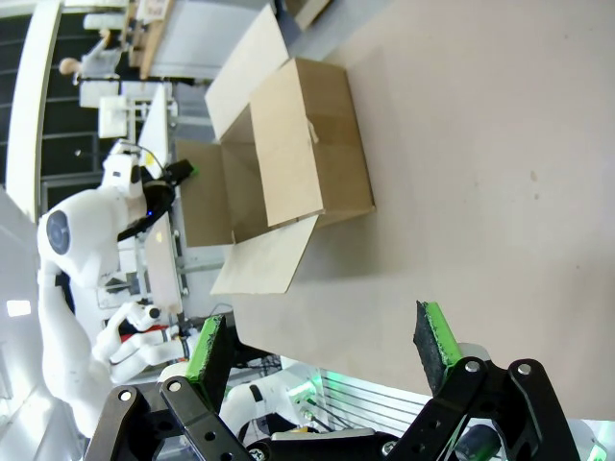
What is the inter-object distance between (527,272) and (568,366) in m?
0.123

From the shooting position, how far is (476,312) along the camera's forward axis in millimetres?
405

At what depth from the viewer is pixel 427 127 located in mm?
434

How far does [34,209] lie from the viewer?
386.8 cm

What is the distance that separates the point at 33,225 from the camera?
4089mm

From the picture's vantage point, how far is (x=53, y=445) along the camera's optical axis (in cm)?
286.2

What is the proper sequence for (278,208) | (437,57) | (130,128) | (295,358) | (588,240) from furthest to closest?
1. (130,128)
2. (295,358)
3. (278,208)
4. (437,57)
5. (588,240)

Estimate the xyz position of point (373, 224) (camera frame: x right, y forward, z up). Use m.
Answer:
(0.112, 0.545, 0.027)

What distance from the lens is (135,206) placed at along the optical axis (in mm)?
513

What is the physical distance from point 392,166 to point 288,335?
49.6 centimetres

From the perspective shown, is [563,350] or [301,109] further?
[301,109]

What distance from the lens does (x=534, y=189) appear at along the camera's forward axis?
322mm

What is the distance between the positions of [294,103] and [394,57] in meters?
0.165

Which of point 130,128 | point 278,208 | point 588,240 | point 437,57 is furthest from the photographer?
point 130,128

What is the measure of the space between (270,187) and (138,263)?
16.209ft

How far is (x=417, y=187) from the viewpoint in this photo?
464mm

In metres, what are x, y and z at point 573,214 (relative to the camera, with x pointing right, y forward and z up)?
(0.281, 0.286, 0.027)

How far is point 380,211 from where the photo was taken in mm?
529

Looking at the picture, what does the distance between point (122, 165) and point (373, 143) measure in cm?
39.7

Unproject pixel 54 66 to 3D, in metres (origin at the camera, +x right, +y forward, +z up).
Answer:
(-3.782, 3.908, 2.663)

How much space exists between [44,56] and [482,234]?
224.23 inches

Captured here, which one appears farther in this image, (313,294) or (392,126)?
(313,294)
